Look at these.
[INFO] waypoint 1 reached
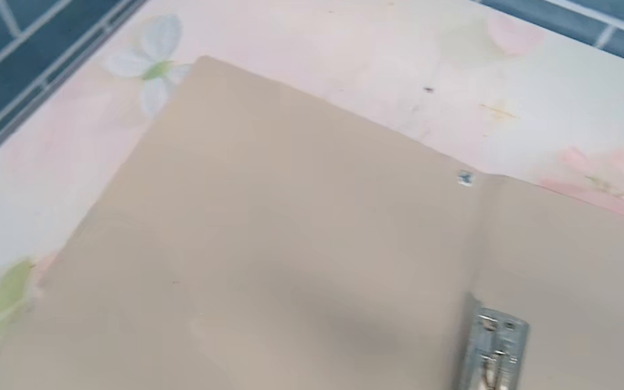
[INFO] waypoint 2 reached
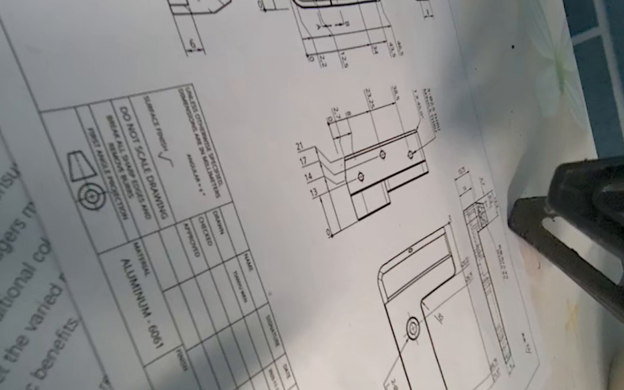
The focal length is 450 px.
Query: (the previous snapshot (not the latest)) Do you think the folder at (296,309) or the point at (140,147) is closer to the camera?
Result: The folder at (296,309)
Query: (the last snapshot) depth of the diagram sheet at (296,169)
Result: 0.141 meters
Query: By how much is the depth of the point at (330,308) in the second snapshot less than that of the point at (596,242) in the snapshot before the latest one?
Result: 0.183 meters
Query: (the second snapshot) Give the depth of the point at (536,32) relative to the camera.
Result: 0.293 meters
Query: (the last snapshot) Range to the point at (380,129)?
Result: 0.173 meters
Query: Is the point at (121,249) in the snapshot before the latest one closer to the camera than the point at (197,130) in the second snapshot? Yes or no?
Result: No
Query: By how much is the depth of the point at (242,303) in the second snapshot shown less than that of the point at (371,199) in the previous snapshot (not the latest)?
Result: 0.216 meters
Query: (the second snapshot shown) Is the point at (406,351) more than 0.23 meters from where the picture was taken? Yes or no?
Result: No
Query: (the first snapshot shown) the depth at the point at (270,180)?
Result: 0.340 meters
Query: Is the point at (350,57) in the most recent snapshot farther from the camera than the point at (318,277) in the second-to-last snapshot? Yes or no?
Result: No
